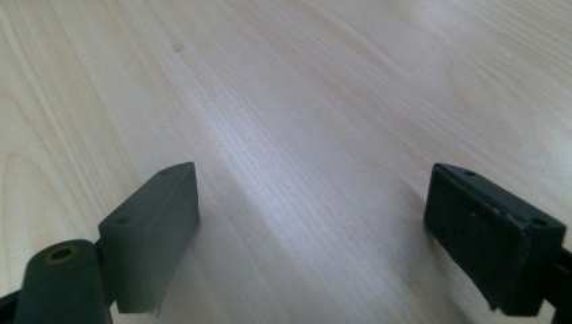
Who's closer to the camera, the spot at column 404, row 300 or the spot at column 390, row 112? Answer in a sentence. Answer: When the spot at column 404, row 300 and the spot at column 390, row 112 are compared by distance to the camera, the closer is the spot at column 404, row 300.
Camera distance of the spot at column 412, row 33? Answer in a sentence. Answer: The distance from the camera to the spot at column 412, row 33 is 15.0cm.
What's the range from the camera to the spot at column 201, row 20? Answer in a sentence. Answer: Measured from the camera, the spot at column 201, row 20 is 15.7cm away.
quick q: the spot at column 286, row 64 under 10cm from the cam? Answer: No
How far from the camera would you say the spot at column 107, row 184 is? Answer in a sentence. Answer: From the lens, the spot at column 107, row 184 is about 11.1cm away.
Give the depth of the spot at column 377, row 249 relative to the camera. Answer in a sentence. Answer: From the lens, the spot at column 377, row 249 is about 9.8cm away.
